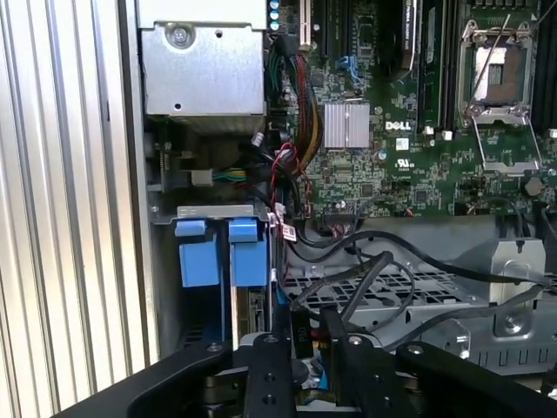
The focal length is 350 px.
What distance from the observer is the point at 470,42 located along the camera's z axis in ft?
1.115

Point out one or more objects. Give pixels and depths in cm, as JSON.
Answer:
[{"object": "motherboard", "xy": [382, 158], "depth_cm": 33.9}, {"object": "disk", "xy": [248, 262], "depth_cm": 20.4}]

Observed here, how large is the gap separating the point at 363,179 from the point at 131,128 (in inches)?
9.26

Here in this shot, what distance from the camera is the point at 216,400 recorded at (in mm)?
106

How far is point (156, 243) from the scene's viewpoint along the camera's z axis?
8.03 inches

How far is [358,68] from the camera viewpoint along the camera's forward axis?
0.332 meters

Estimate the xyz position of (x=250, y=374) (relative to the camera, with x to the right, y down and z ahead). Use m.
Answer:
(-0.008, 0.045, 0.096)

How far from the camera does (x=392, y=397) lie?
8.2 centimetres

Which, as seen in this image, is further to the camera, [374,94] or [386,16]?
[374,94]

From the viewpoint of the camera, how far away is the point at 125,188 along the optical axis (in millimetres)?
351

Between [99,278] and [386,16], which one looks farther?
[99,278]

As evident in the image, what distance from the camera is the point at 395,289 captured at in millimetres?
326

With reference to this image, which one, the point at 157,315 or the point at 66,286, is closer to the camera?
the point at 157,315

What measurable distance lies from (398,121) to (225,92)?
22.0cm

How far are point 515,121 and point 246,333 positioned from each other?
34.0 cm

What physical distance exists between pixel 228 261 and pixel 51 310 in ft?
0.840

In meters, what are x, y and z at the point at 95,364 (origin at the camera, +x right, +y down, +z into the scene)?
(-0.196, 0.162, 0.367)

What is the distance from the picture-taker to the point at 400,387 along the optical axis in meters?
0.087
